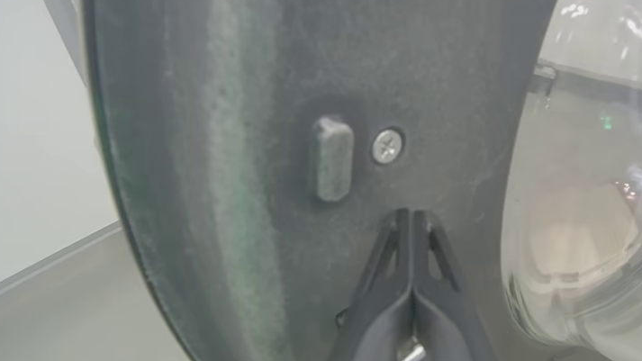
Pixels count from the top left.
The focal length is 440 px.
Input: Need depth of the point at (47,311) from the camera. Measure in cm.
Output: That's 73.1 cm.
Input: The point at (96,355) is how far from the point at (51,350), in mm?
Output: approx 70 mm
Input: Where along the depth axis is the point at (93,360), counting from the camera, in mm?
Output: Roughly 646 mm from the viewpoint.
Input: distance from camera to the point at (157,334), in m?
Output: Approximately 0.659 m.
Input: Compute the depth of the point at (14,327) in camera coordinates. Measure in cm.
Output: The depth is 72.1 cm.
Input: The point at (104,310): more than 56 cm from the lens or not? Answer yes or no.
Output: yes
